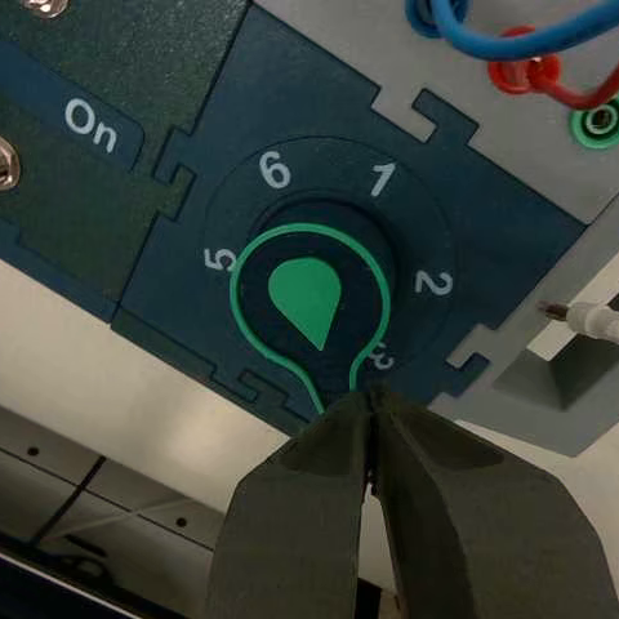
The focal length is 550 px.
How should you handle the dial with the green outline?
Grip it gently and twist
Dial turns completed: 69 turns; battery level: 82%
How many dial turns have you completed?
You have completed 69 turns.
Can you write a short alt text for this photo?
A robot gripper reaches toward a green-outlined dial on a dark blue numbered panel.
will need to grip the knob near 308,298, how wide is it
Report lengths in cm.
4.5 cm
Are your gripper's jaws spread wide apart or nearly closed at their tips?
Nearly closed
